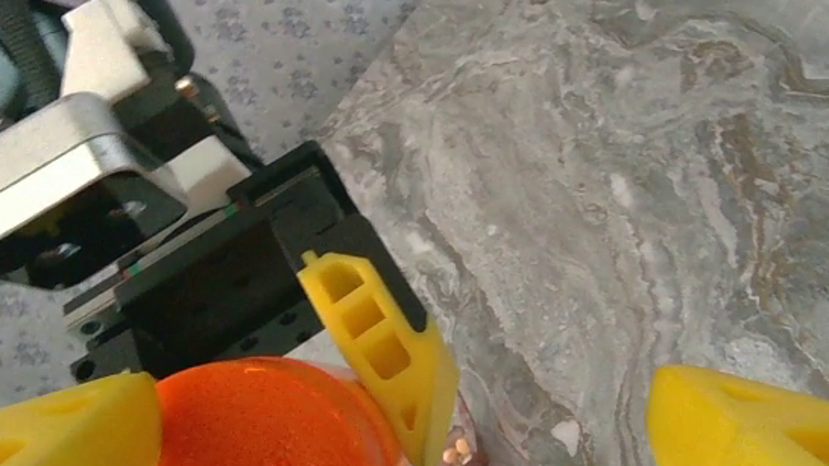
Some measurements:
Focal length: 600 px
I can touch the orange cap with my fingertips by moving 0.02m left, 0.01m down and 0.00m back.
